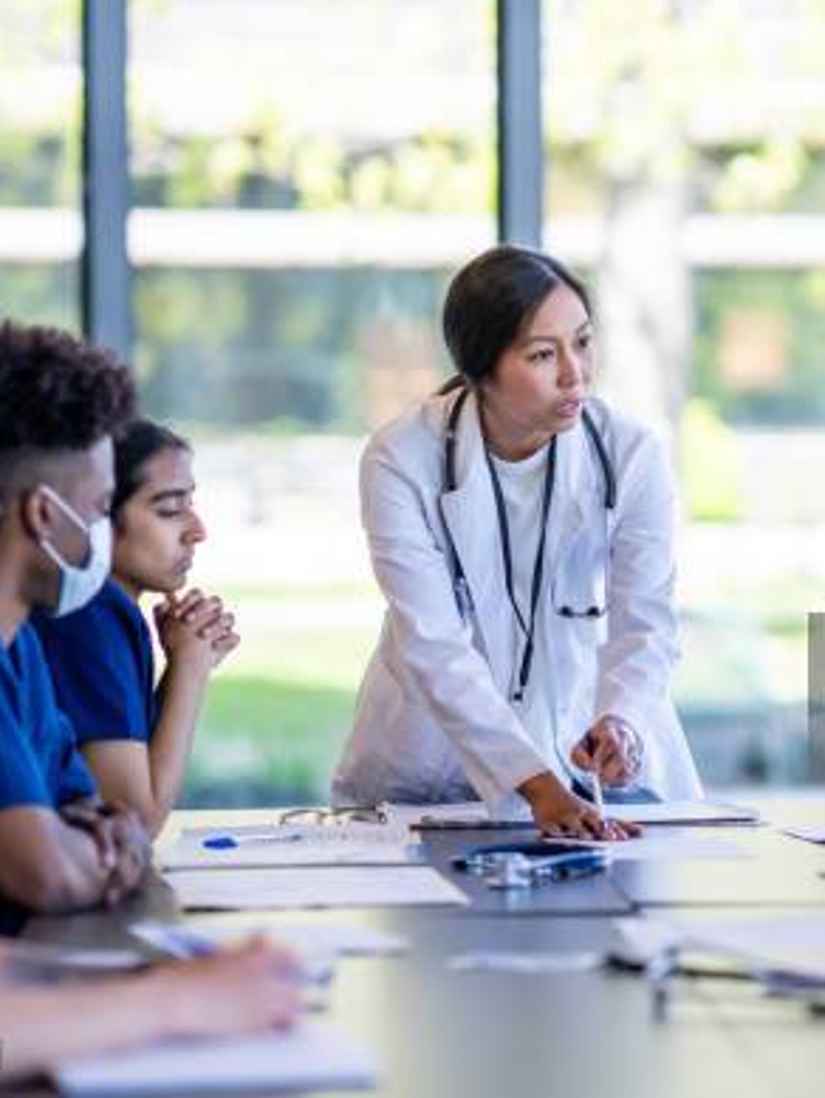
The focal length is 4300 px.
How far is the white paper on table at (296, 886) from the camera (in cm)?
519.8
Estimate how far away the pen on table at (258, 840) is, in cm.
594.9
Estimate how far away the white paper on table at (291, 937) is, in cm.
456.7
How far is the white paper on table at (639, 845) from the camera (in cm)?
583.9
